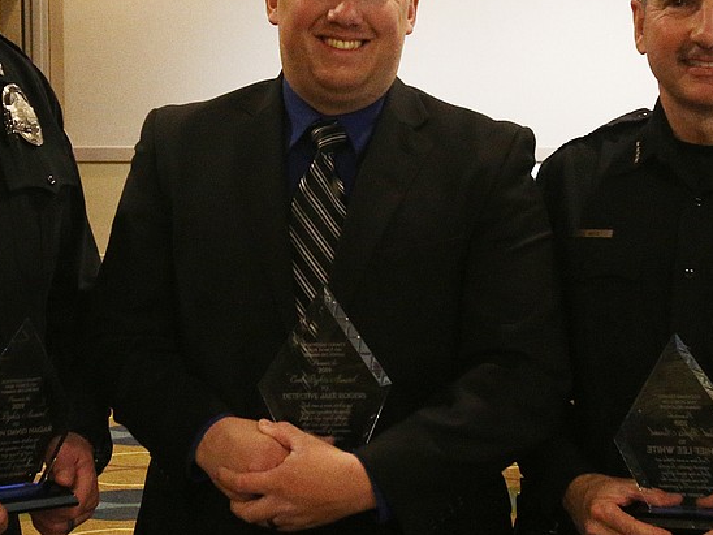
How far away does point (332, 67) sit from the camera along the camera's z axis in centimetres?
184

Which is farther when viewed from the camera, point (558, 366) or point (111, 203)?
point (111, 203)

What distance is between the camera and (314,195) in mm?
1875

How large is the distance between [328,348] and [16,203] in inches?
22.8

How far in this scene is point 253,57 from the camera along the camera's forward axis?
27.8ft

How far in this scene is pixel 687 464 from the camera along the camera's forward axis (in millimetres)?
1784

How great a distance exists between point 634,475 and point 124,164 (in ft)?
23.2

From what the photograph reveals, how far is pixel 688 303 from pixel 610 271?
0.12 meters

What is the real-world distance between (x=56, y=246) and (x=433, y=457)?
0.71 metres

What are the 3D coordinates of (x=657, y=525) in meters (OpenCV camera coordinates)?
(0.41, 0.35, 1.79)

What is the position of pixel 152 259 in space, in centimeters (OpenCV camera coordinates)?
(-30, -1, 189)

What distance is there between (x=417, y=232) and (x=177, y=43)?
6888 mm

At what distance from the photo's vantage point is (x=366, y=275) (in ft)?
5.93

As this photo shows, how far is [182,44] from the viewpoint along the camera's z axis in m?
8.45

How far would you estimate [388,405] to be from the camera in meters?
1.83

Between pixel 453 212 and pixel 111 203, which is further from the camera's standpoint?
pixel 111 203

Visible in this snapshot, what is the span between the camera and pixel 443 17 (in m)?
8.46

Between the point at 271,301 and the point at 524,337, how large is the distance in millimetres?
357

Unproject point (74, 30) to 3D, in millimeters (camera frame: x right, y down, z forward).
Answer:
(-1850, -1554, 8387)

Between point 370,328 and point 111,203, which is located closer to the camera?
point 370,328

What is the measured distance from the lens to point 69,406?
1.88 m
